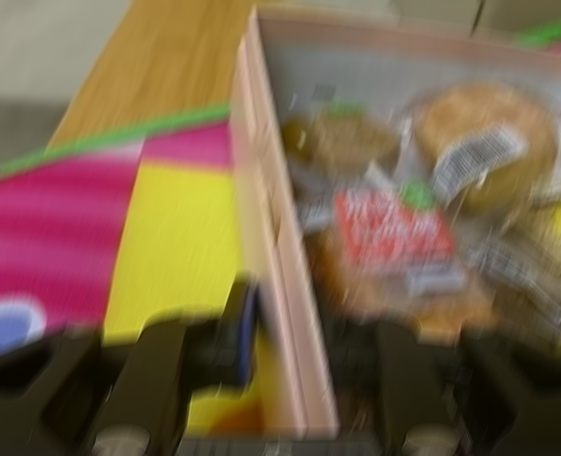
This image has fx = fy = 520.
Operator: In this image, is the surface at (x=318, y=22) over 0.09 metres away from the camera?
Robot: yes
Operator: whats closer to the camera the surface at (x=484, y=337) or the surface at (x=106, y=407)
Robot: surface at (x=106, y=407)
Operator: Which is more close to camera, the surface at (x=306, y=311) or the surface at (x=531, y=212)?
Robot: surface at (x=306, y=311)
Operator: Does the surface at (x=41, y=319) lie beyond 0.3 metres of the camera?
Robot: no
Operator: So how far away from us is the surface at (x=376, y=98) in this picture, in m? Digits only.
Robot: 0.234
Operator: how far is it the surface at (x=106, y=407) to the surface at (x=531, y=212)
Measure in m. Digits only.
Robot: 0.168
